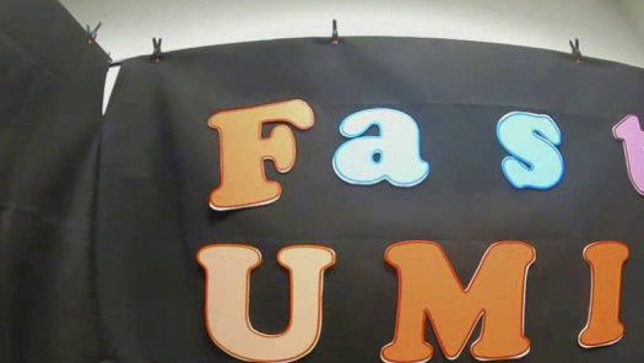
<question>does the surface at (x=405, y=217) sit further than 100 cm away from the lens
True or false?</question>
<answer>False</answer>
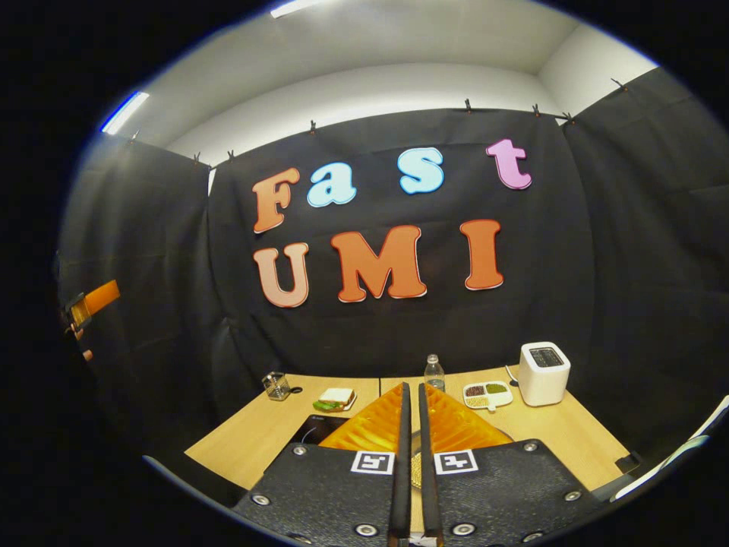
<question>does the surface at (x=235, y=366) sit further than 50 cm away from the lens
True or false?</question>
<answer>True</answer>
